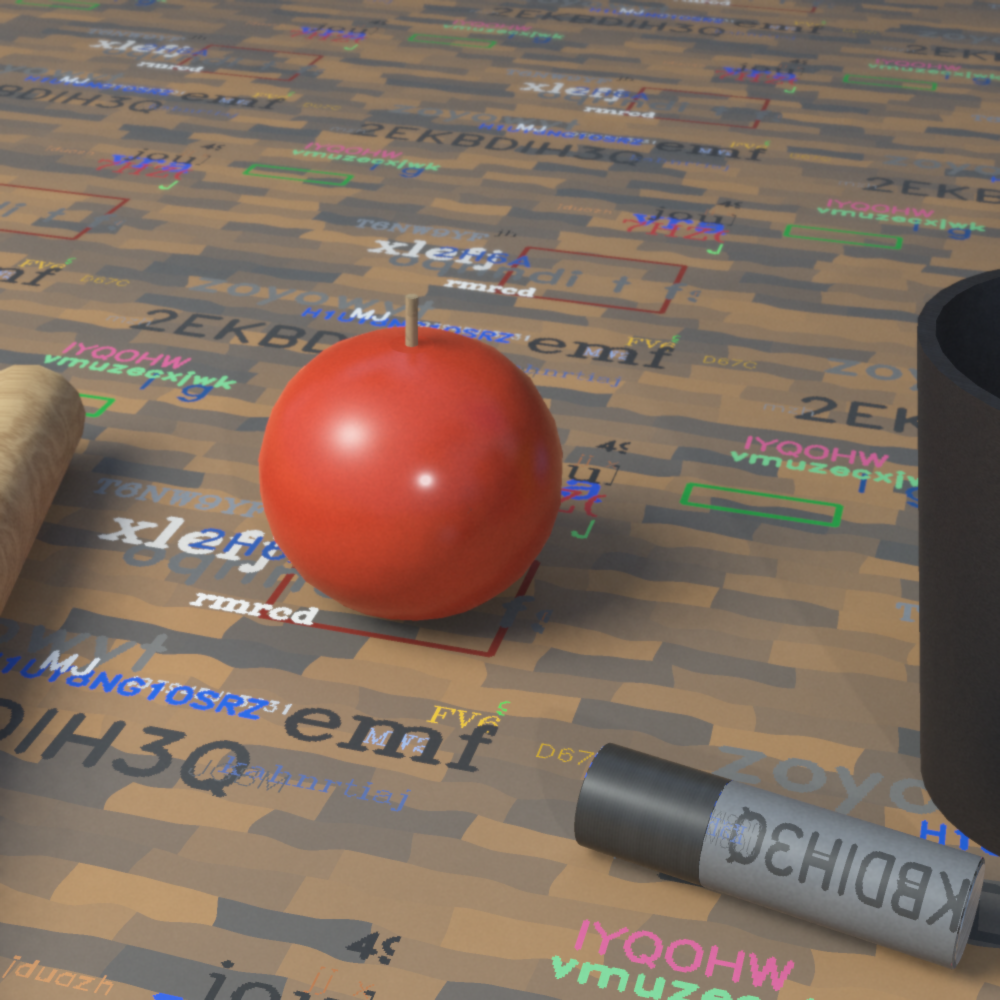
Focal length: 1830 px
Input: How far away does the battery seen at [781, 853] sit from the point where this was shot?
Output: 11.5 in
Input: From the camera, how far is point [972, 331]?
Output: 12.5 in
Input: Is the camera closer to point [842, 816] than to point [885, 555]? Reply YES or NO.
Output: YES
